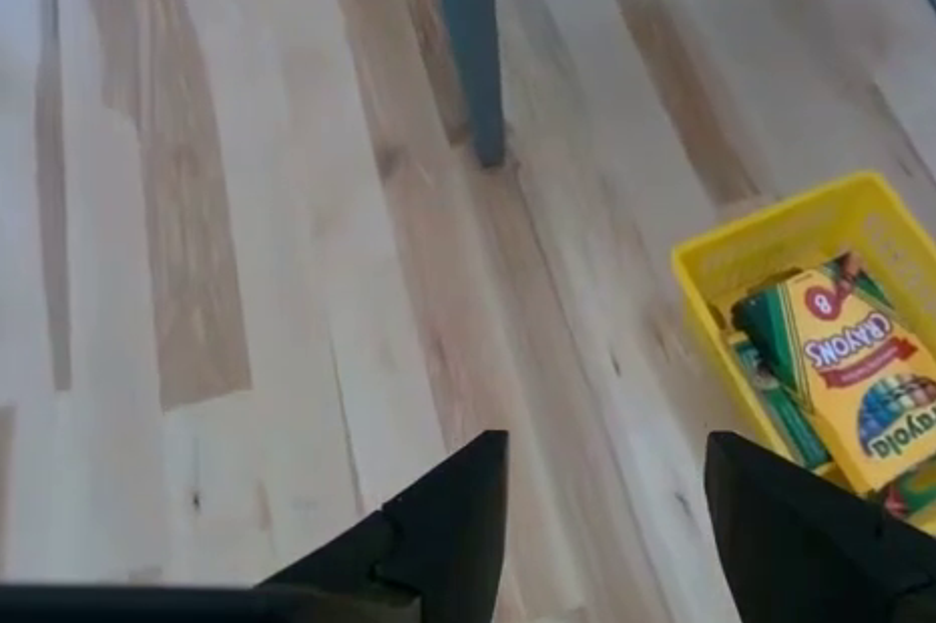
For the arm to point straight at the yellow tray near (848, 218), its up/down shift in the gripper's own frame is 0.2 centimeters up.
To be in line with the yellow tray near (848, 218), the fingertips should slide 13.9 centimeters right.
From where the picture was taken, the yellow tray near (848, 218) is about 32.3 centimeters away.
